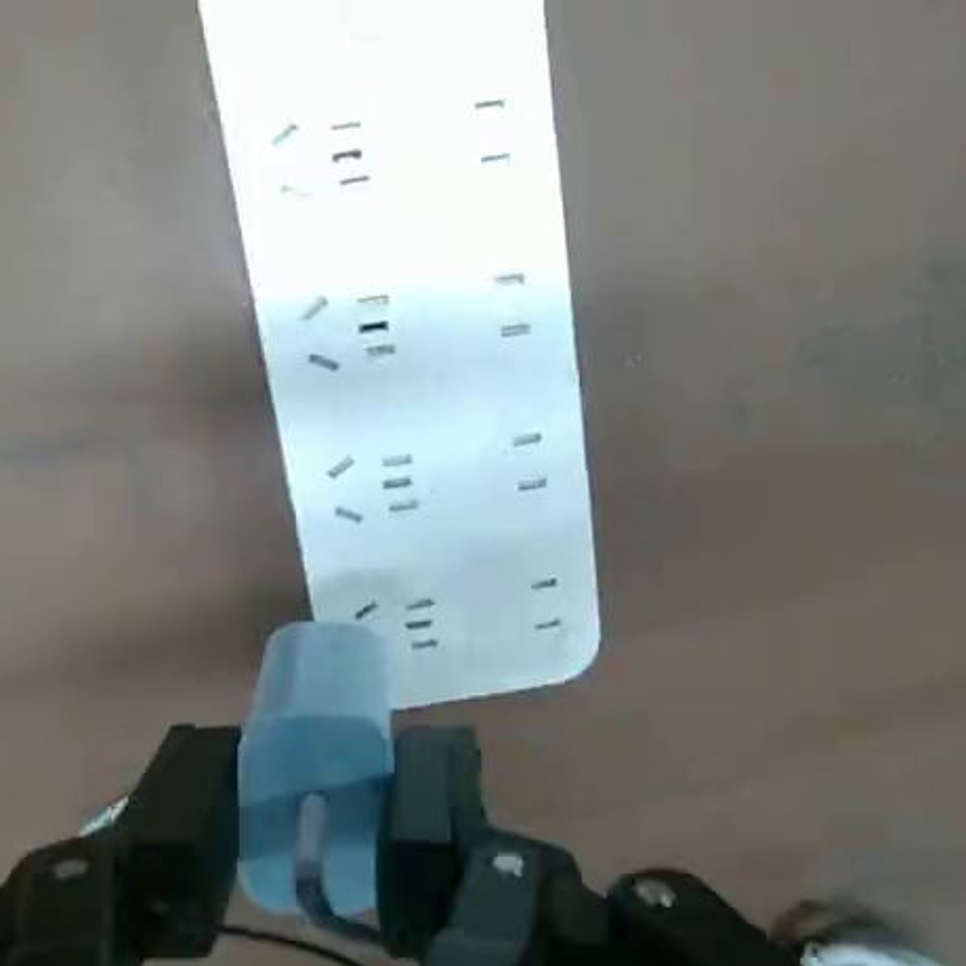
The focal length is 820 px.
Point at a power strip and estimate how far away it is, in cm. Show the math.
Location: (406, 347)
Opposite edges: (265, 358), (572, 327)
Size in the image = sqrt((572 - 265)^2 + (358 - 327)^2) = 309 px
Physical size ≈ 8.0 cm
Depth = focal length * physical size / size in the image = 820 * 8.0 / 309 = 21.2 cm
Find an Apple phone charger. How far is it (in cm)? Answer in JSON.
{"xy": [316, 767], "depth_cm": 13.1}
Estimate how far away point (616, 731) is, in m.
0.269
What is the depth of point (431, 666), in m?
0.235
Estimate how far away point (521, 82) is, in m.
0.197
